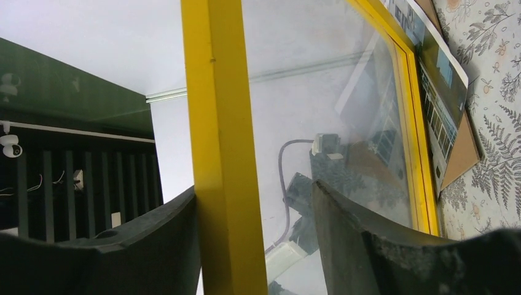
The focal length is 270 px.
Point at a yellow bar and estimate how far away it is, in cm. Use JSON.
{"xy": [219, 110], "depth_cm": 10.3}
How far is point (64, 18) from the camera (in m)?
0.586
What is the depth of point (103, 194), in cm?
213.0
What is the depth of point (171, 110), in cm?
116.4
